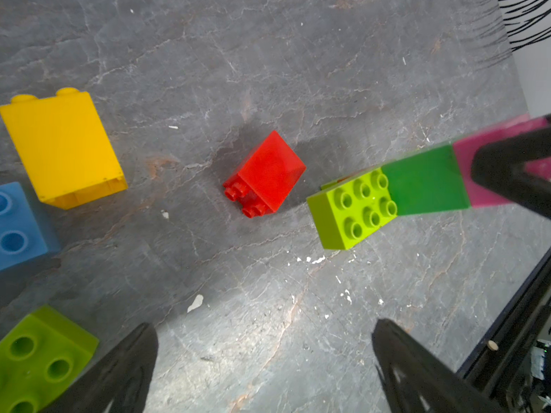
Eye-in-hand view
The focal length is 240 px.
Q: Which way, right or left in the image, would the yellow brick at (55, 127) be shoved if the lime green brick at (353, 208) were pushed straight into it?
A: left
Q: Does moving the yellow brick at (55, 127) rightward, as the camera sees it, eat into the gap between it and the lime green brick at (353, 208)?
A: yes
